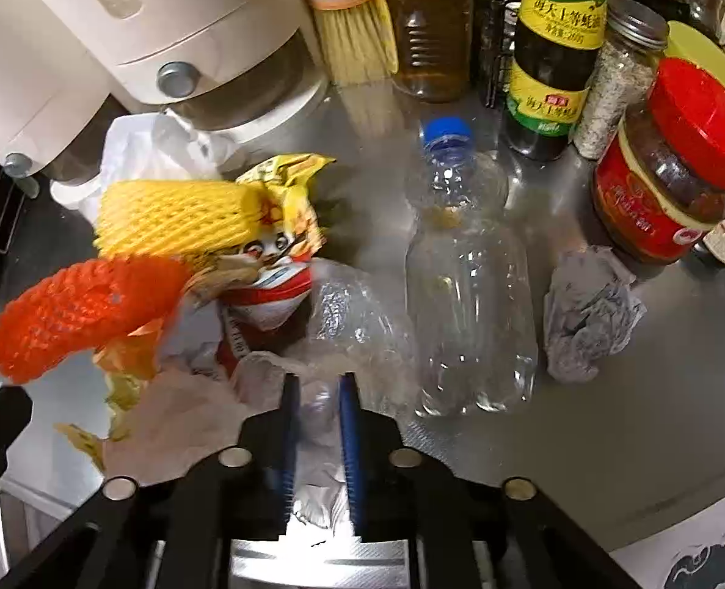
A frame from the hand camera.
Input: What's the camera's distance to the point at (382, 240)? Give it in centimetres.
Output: Depth: 22.9 centimetres.
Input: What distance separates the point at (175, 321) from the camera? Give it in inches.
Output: It's roughly 5.8 inches from the lens.
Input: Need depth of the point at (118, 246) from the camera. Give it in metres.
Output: Maybe 0.172 metres.
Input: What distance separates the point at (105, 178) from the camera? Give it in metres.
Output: Close to 0.191 metres.
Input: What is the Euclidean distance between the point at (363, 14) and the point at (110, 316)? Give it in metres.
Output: Around 0.247 metres, point to point.
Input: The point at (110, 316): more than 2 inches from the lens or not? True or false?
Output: true
